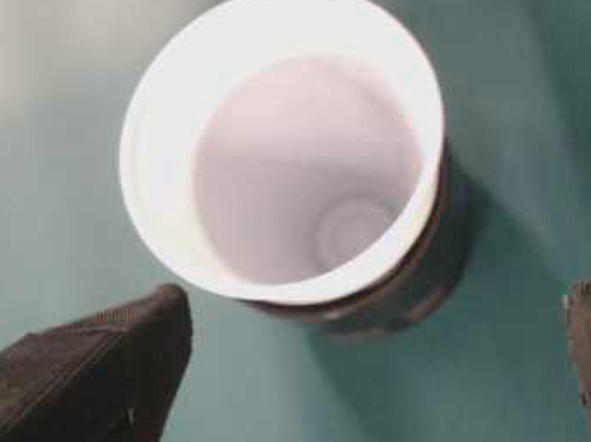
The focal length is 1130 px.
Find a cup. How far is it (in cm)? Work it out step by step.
Location: (292, 181)
Edges: (133, 96), (465, 201)
Size in pixels = √((465 - 133)² + (201 - 96)²) = 348 px
Real size ≈ 9.2 cm
Distance from the camera = focal length × real size / size in pixels = 1130 × 9.2 / 348 = 29.9 cm
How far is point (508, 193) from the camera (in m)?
0.35
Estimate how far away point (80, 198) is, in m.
0.38
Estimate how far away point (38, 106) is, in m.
0.38
